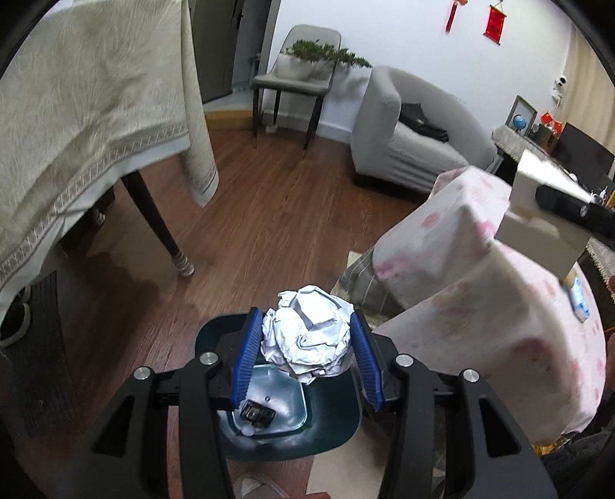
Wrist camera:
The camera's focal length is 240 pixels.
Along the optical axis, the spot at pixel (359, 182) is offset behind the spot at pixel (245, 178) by 0.172 meters.
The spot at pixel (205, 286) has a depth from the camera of 0.659 meters.
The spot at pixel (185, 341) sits 0.540 meters from the camera.
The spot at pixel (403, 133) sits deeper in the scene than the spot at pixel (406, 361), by 0.838 meters.
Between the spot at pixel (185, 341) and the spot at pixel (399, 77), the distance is 1.640 meters.
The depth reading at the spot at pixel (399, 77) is 1.034 meters.
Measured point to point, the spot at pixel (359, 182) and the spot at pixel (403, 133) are 0.381 meters apart.
